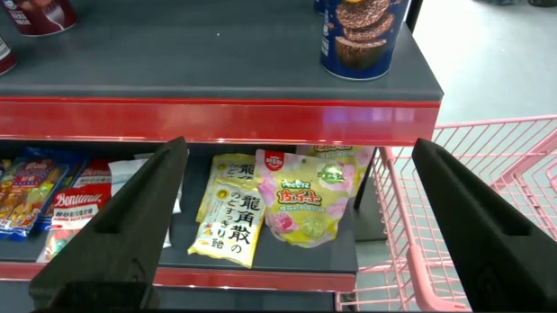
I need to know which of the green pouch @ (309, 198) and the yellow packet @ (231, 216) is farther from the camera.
the yellow packet
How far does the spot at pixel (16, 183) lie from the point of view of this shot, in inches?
26.4 inches
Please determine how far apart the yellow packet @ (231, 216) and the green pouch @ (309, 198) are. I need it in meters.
0.187 meters
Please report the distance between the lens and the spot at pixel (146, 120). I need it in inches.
10.2 inches
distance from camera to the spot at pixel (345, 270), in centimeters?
55.8 centimeters
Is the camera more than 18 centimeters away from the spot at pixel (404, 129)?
yes
